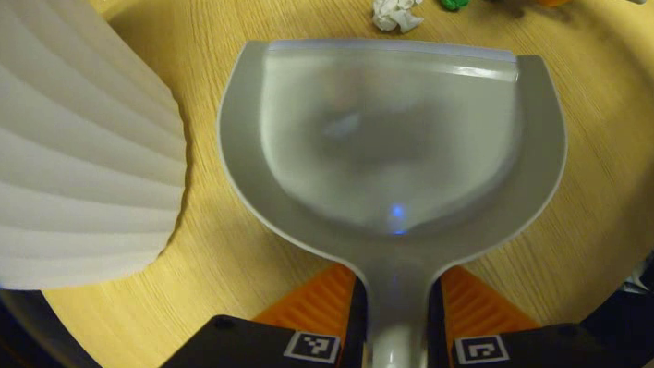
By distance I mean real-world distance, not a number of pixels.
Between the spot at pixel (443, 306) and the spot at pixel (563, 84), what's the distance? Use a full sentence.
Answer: Between the spot at pixel (443, 306) and the spot at pixel (563, 84), the distance is 218 millimetres.
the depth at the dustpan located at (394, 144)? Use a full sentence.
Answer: Relative to the camera, the dustpan located at (394, 144) sits at a depth of 159 millimetres.
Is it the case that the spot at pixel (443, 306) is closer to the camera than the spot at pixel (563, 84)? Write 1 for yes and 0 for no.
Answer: 1
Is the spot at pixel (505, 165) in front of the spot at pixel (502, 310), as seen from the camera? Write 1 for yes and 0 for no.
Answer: 0
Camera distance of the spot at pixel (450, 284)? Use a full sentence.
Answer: The range from the camera to the spot at pixel (450, 284) is 109 millimetres.
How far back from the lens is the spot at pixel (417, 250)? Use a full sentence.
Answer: The spot at pixel (417, 250) has a depth from the camera of 132 millimetres.
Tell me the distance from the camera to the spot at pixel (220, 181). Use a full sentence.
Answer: Along the camera's viewing axis, the spot at pixel (220, 181) is 197 millimetres out.
